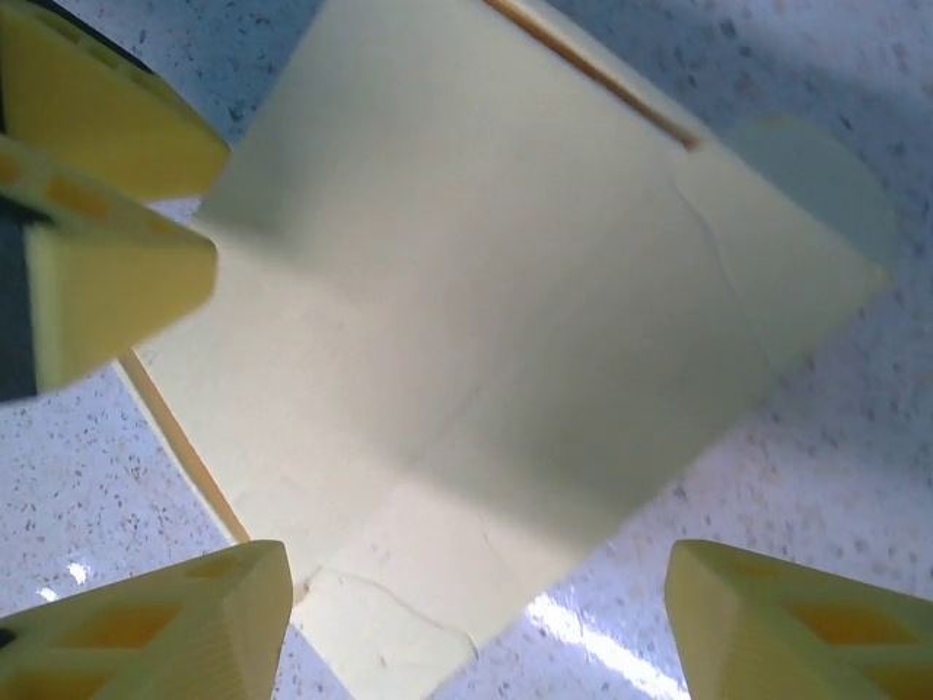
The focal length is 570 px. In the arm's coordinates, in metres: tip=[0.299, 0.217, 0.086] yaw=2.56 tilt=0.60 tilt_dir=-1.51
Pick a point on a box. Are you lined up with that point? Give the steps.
Box: pixel (481, 293)
Spot straight below the gripper: (531, 520)
Error right in the picture: about -0.011 m
Error up in the picture: about 0.048 m
Picture right, in the arm's axes = (cos(yaw), sin(yaw)) = (cos(2.56), sin(2.56)) = (-0.836, 0.549)
Picture up, in the arm's axes = (-sin(yaw), cos(yaw)) = (-0.549, -0.836)
Move = error right * picture right + error up * picture up = -0.011 * (-0.836, 0.549) + 0.048 * (-0.549, -0.836) = (-0.017, -0.046) m
Target = tip + move = (0.299, 0.217) + (-0.017, -0.046) = (0.282, 0.171) m
Length of the move = sqrt((-0.017)^2 + (-0.046)^2) = 0.049 m
Lined up (within 0.02 m)? 0.049 >= 0.02, so no
